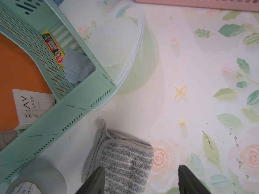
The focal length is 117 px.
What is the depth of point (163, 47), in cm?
27.2
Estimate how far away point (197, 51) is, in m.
0.26
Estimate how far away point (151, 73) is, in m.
0.26
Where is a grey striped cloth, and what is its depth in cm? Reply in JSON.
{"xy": [126, 158], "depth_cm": 23.8}
